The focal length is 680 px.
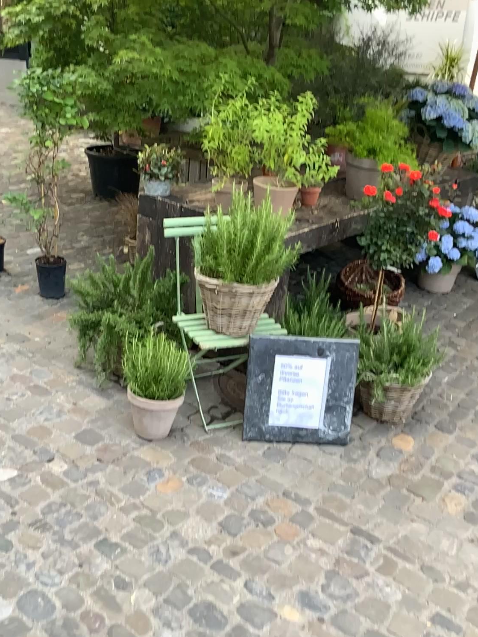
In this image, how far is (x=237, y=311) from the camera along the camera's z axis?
110 inches

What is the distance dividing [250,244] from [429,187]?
0.89 metres

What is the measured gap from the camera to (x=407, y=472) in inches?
107

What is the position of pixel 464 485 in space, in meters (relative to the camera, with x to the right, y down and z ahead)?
(0.88, 0.65, 2.66)

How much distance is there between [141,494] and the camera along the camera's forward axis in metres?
2.38

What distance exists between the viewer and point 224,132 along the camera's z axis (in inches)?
125

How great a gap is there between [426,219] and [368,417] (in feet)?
3.03

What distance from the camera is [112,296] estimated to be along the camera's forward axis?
3.25 metres

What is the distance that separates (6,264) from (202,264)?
229 cm

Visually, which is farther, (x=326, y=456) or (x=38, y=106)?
(x=38, y=106)

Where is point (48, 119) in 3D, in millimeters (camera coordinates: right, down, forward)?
(-1059, -1103, 3780)

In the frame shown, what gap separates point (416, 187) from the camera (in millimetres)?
3063

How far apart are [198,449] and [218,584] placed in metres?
0.74

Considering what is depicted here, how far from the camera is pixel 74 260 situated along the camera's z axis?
15.1 ft

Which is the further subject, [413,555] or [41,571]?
[413,555]

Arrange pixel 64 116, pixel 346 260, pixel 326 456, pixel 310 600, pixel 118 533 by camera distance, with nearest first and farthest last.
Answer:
1. pixel 310 600
2. pixel 118 533
3. pixel 326 456
4. pixel 64 116
5. pixel 346 260

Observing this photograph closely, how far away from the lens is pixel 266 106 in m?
3.18

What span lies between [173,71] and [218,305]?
1.49m

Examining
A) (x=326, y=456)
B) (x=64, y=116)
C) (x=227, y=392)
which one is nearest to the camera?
(x=326, y=456)

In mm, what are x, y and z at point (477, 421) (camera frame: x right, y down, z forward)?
(1086, 467, 3106)

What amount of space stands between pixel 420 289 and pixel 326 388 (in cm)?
183

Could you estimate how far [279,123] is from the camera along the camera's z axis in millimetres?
2944

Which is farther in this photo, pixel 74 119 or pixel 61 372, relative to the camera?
pixel 74 119
